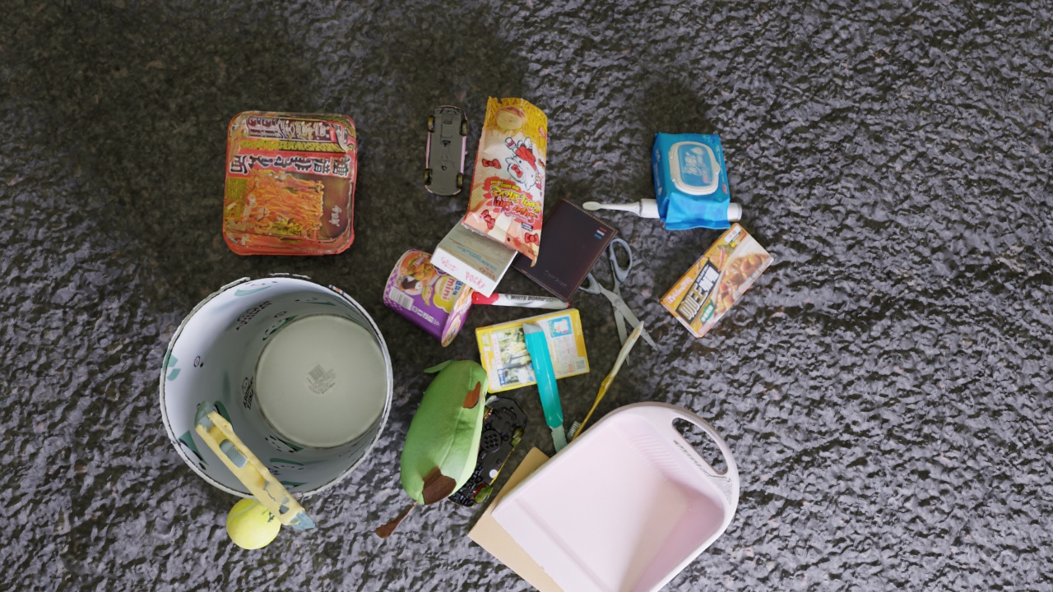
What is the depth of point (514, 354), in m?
0.99
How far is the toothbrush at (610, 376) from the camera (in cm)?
102.1
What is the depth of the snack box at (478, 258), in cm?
96.6
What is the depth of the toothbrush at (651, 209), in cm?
104.5
